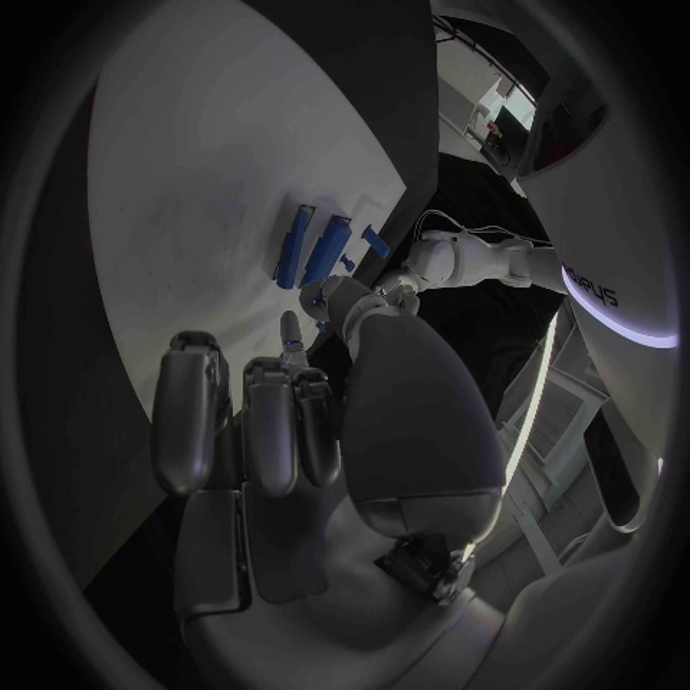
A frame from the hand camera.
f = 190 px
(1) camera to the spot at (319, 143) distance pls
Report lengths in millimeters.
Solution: 100 millimeters
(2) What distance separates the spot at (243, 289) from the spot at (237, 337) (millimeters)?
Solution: 40 millimeters
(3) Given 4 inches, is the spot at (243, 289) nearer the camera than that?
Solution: no
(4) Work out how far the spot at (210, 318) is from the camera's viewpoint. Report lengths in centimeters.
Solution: 12.4 centimeters
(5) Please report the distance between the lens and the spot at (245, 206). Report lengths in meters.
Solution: 0.092 meters
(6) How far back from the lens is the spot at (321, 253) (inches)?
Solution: 6.4 inches
